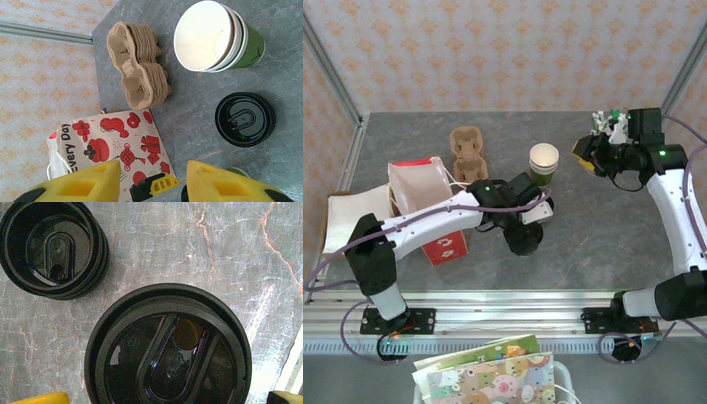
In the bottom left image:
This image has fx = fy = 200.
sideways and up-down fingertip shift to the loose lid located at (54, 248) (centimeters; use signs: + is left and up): (10.3, 5.6)
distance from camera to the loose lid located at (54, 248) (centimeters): 18.6
